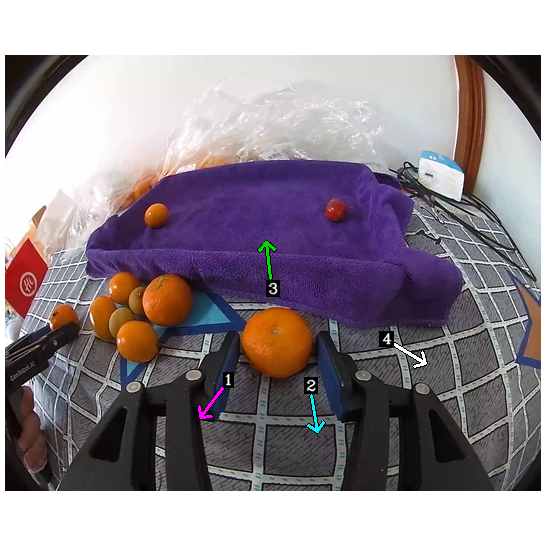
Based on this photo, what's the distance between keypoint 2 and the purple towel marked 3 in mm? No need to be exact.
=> Approximately 154 millimeters.
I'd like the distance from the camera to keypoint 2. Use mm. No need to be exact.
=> Approximately 88 millimeters.
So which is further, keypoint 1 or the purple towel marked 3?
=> The purple towel marked 3.
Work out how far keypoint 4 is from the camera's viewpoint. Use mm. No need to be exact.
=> Approximately 99 millimeters.
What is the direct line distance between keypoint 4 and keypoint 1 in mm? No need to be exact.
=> Approximately 129 millimeters.
